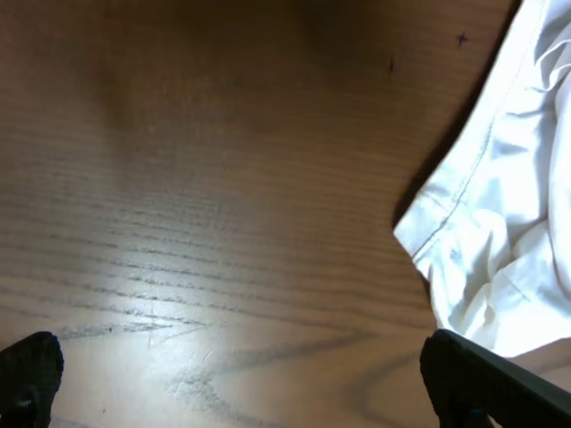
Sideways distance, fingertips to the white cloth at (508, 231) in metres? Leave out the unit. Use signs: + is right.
0.143
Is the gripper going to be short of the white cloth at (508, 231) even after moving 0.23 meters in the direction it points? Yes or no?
No.
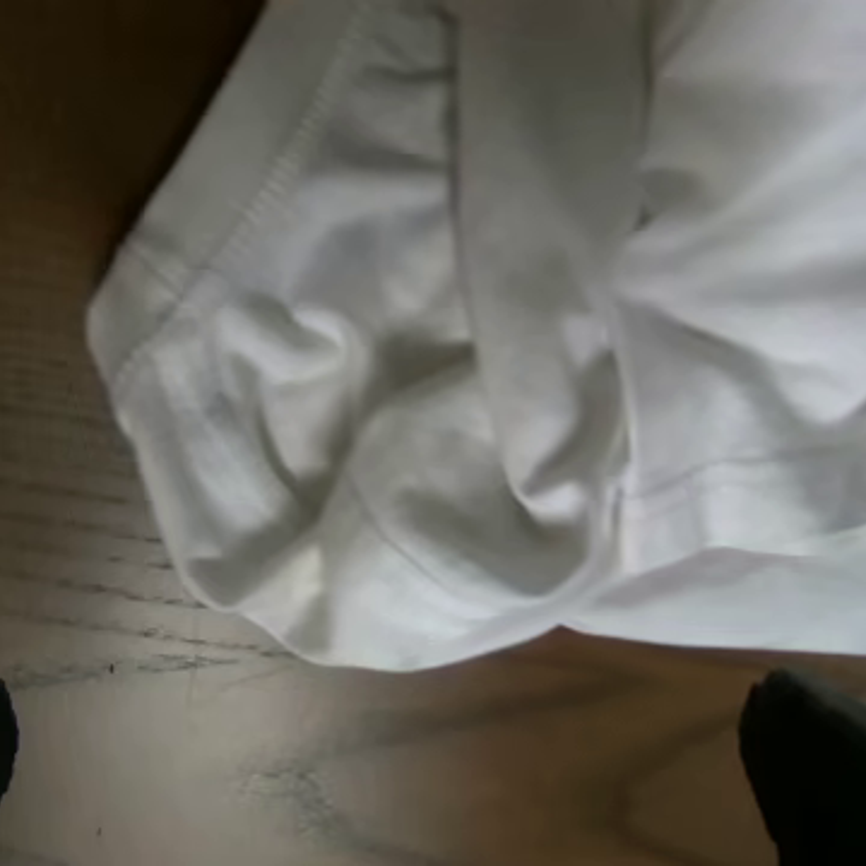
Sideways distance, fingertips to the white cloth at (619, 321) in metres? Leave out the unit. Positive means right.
0.058
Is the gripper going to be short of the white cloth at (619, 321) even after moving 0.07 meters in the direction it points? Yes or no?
Yes.
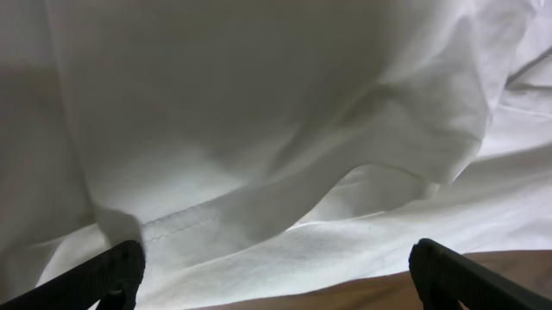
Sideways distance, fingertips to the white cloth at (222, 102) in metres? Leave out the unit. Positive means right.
-0.019
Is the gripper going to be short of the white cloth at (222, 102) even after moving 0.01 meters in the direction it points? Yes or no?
Yes.
